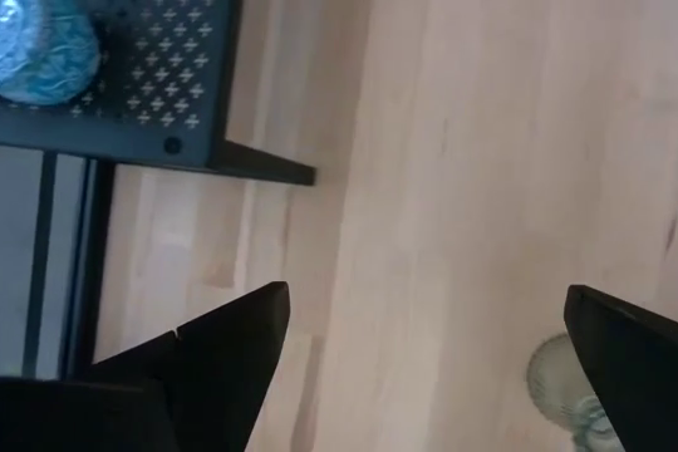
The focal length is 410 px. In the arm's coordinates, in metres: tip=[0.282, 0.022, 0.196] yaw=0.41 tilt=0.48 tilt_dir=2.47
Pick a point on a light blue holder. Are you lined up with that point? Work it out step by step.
Light blue holder: pixel (39, 39)
Going straight down, the gripper lands at: (466, 273)
Offset right in the picture ~ -0.186 m
Offset up in the picture ~ 0.116 m
Picture right, in the arm's axes = (cos(yaw), sin(yaw)) = (cos(0.41), sin(0.41)) = (0.917, 0.399)
Picture up, in the arm's axes = (-sin(yaw), cos(yaw)) = (-0.399, 0.917)
Move = offset right * picture right + offset up * picture up = -0.186 * (0.917, 0.399) + 0.116 * (-0.399, 0.917) = (-0.217, 0.032) m
Target = tip + move = (0.282, 0.022) + (-0.217, 0.032) = (0.065, 0.054) m
Length of the move = sqrt((-0.217)**2 + 0.032**2) = 0.219 m
Lined up (within 0.02 m)? 0.219 >= 0.02, so no
